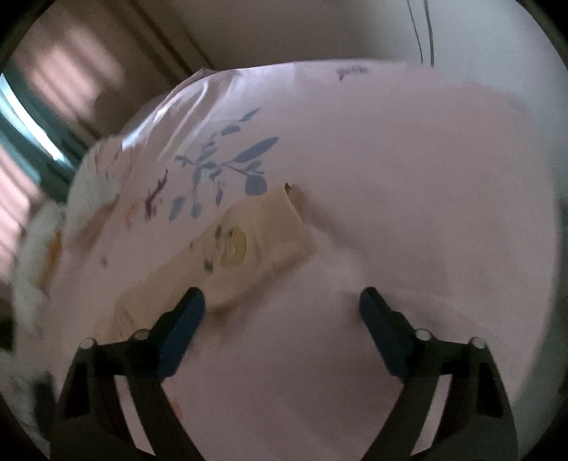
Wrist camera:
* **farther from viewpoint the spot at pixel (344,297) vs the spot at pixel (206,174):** the spot at pixel (206,174)
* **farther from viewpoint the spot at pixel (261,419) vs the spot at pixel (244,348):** the spot at pixel (244,348)
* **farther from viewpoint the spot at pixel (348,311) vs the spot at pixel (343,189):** the spot at pixel (343,189)
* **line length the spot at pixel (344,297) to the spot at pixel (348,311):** 0.9 centimetres
